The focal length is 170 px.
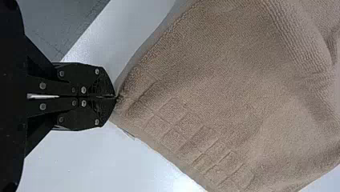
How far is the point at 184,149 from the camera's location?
24.0cm

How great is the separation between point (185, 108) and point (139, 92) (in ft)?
0.200

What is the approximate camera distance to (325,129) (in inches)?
10.11

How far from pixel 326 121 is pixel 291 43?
13.9cm

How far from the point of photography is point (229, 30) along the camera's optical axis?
7.98 inches

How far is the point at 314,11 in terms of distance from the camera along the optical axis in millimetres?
213

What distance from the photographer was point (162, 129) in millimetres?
228

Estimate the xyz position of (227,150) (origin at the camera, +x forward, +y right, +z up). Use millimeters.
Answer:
(245, 77, -79)

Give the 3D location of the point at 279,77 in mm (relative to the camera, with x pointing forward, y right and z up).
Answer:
(225, 139, 24)

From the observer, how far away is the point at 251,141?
24.7 centimetres

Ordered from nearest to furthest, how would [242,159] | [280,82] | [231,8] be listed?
[231,8] → [280,82] → [242,159]

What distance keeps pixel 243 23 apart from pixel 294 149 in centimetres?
20.7

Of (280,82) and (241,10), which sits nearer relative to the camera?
(241,10)

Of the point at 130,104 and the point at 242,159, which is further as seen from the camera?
the point at 242,159

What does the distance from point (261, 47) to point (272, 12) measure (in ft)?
0.129

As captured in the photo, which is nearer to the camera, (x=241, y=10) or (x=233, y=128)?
(x=241, y=10)

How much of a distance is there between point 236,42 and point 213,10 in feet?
0.149

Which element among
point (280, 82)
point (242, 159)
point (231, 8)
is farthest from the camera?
point (242, 159)

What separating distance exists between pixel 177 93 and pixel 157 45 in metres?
0.062

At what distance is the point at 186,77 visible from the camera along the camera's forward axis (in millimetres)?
211

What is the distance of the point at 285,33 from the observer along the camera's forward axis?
19.9 cm

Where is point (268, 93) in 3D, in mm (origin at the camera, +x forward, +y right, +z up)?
(232, 128, 2)

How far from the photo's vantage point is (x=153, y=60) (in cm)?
20.4
